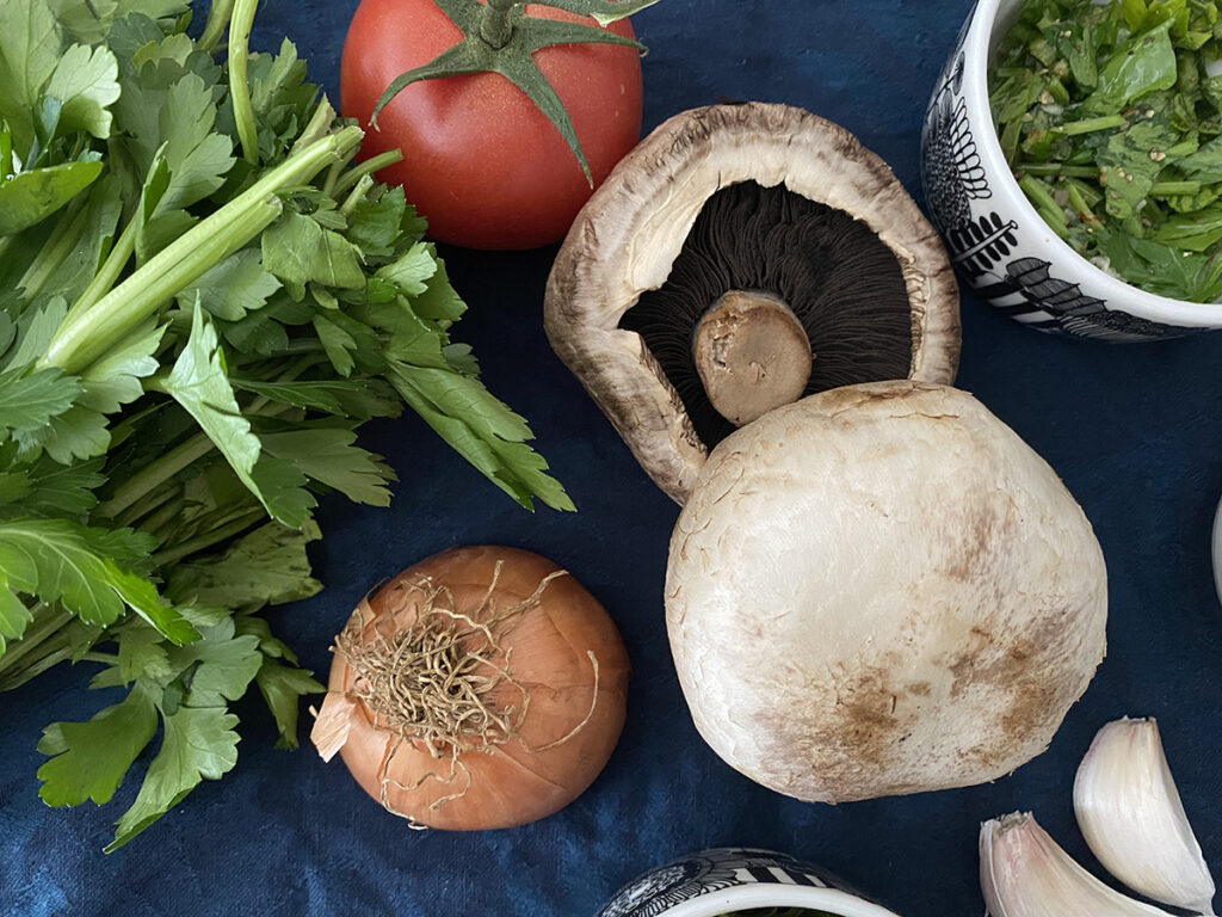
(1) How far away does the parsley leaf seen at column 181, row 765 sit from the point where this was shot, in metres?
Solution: ~0.340 metres
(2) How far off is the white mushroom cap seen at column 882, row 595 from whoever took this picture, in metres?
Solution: ~0.299 metres
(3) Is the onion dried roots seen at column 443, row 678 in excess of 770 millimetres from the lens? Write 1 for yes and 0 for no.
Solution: 0
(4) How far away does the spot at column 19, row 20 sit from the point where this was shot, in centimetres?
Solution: ~29.2 centimetres
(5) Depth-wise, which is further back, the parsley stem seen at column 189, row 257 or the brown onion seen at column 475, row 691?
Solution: the brown onion
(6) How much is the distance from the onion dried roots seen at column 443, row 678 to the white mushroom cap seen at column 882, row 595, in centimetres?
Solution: ~11.0 centimetres
